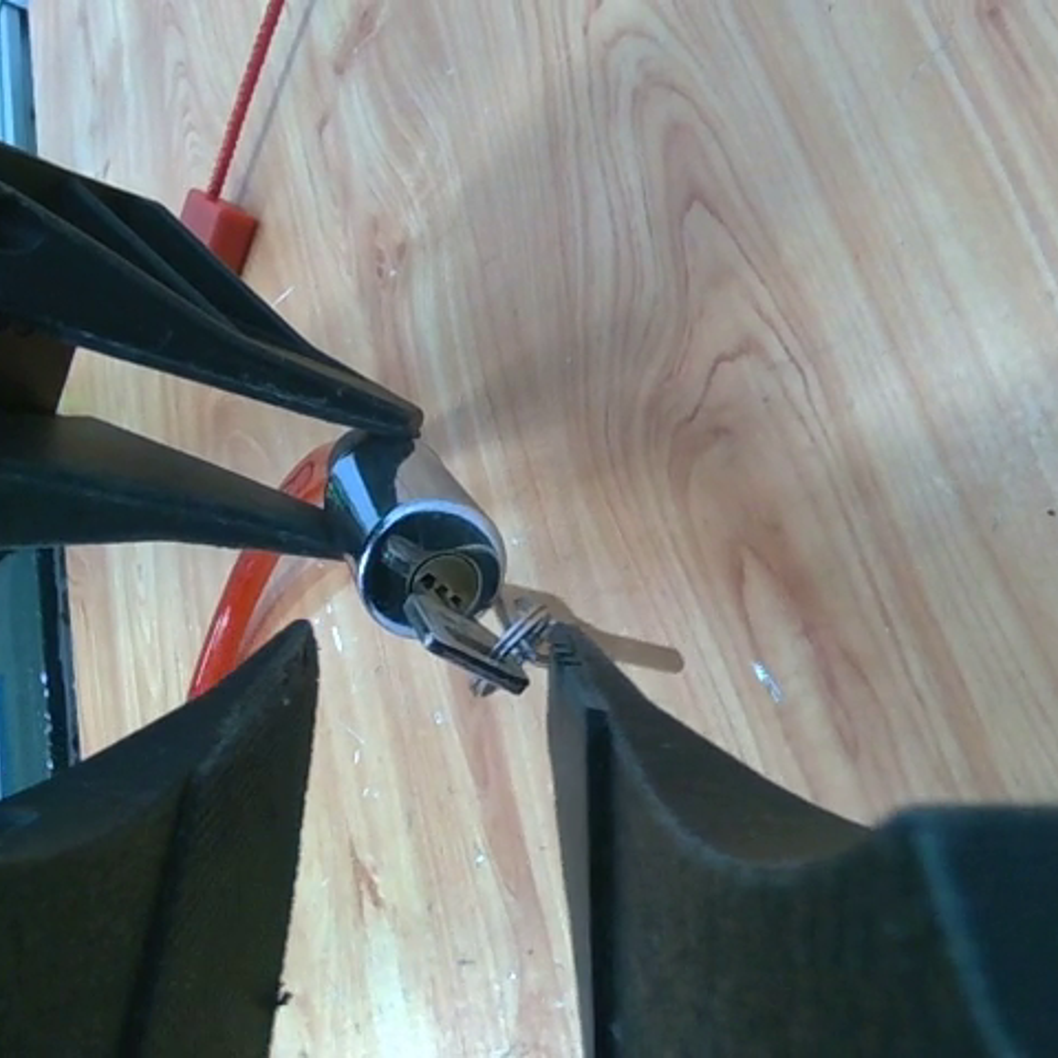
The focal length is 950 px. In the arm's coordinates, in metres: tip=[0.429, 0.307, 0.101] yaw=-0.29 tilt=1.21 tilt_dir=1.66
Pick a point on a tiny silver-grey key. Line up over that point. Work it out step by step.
Tiny silver-grey key: at (452, 635)
Where the gripper would land: (436, 647)
Error right in the picture: about 0.006 m
Error up in the picture: about 0.002 m
Picture right, in the arm's axes = (cos(yaw), sin(yaw)) = (cos(-0.29), sin(-0.29)) = (0.958, -0.286)
Picture up, in the arm's axes = (-sin(yaw), cos(yaw)) = (0.286, 0.958)
Move = error right * picture right + error up * picture up = 0.006 * (0.958, -0.286) + 0.002 * (0.286, 0.958) = (0.006, 0.000) m
New position = tip + move = (0.429, 0.307) + (0.006, 0.000) = (0.435, 0.307) m
Distance to move = sqrt(0.006^2 + 0.000^2) = 0.006 m
Lined up to begin with (within 0.02 m)? 0.006 < 0.02, so yes
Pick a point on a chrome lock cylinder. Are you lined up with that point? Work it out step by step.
Chrome lock cylinder: at (426, 554)
Where the gripper would land: (436, 647)
Error right in the picture: about -0.002 m
Error up in the picture: about 0.015 m
Picture right, in the arm's axes = (cos(yaw), sin(yaw)) = (cos(-0.29), sin(-0.29)) = (0.958, -0.286)
Picture up, in the arm's axes = (-sin(yaw), cos(yaw)) = (0.286, 0.958)
Move = error right * picture right + error up * picture up = -0.002 * (0.958, -0.286) + 0.015 * (0.286, 0.958) = (0.002, 0.015) m
New position = tip + move = (0.429, 0.307) + (0.002, 0.015) = (0.431, 0.322) m
Distance to move = sqrt(0.002^2 + 0.015^2) = 0.015 m
Lined up (within 0.02 m)? 0.015 < 0.02, so yes
